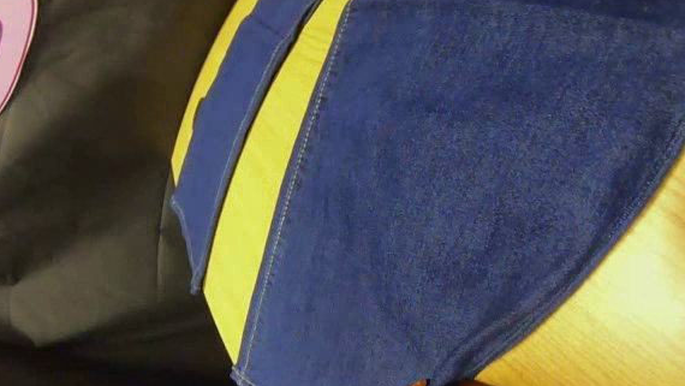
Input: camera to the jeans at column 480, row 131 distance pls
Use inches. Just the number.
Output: 5.4
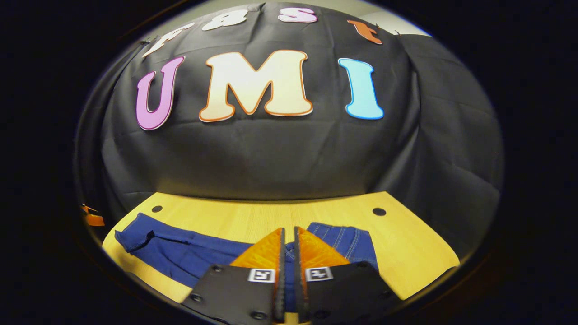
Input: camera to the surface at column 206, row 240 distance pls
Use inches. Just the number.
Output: 11.5
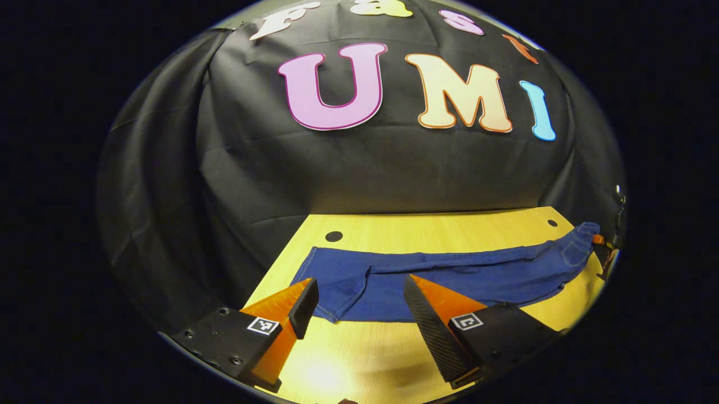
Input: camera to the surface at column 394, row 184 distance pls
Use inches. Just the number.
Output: 21.6
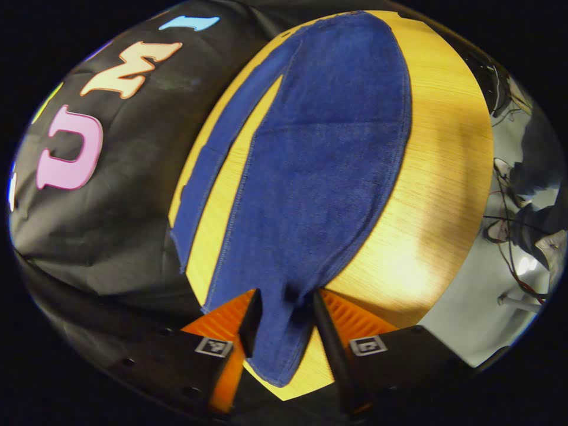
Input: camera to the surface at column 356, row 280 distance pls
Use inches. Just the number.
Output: 4.6
